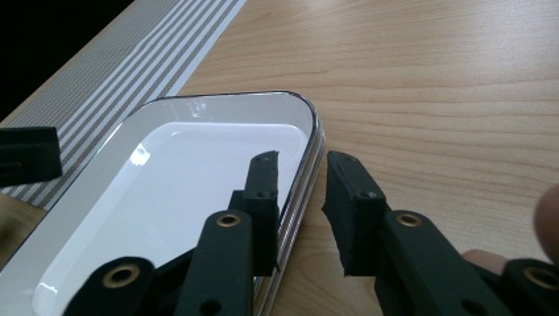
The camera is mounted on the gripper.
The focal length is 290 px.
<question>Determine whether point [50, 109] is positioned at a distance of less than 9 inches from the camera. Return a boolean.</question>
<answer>false</answer>
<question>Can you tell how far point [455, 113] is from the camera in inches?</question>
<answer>5.6 inches</answer>
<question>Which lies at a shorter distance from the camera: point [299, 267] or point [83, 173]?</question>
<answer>point [299, 267]</answer>
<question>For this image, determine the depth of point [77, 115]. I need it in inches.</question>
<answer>12.4 inches</answer>
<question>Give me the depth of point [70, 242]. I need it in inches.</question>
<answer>7.0 inches</answer>
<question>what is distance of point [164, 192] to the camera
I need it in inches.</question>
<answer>7.1 inches</answer>
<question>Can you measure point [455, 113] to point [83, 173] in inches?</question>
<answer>8.6 inches</answer>
